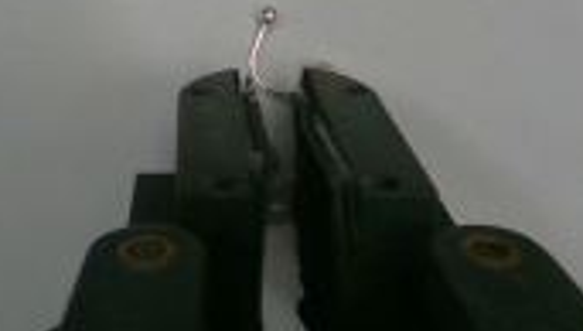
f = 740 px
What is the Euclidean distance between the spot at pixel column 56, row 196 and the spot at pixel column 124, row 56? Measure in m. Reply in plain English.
~0.024 m
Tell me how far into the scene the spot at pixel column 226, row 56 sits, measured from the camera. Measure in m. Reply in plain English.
0.116 m from the camera.
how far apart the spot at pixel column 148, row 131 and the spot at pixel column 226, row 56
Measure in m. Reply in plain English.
About 0.017 m apart.
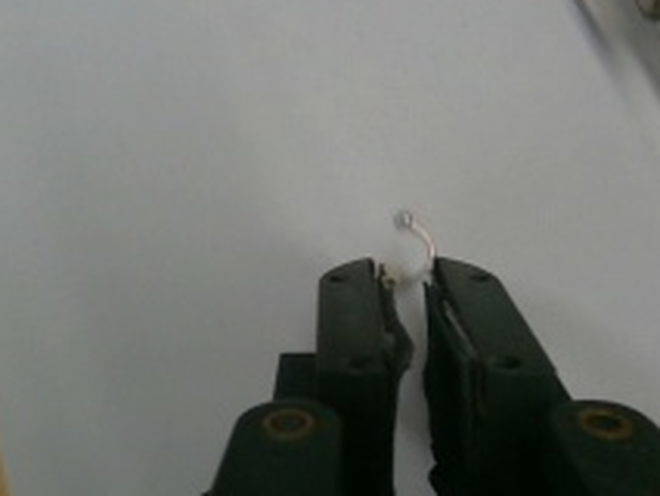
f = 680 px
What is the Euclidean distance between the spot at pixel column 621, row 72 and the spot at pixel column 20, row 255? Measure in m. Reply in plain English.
~0.123 m
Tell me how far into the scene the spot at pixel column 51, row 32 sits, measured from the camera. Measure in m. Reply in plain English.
0.147 m from the camera.
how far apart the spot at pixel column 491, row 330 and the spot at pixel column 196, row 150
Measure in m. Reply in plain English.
About 0.078 m apart.
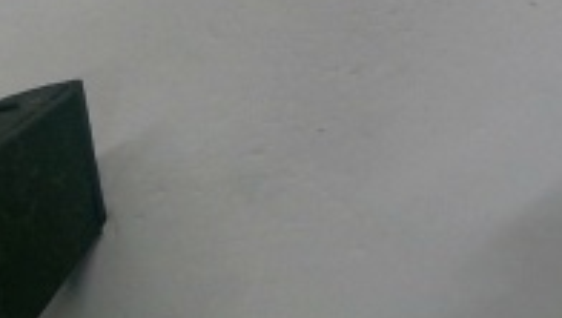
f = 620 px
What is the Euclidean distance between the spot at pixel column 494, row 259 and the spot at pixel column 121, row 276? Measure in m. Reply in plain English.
~0.055 m
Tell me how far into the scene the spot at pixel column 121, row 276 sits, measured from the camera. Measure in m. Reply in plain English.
0.096 m from the camera.
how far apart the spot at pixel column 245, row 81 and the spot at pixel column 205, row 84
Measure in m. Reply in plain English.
About 0.007 m apart.
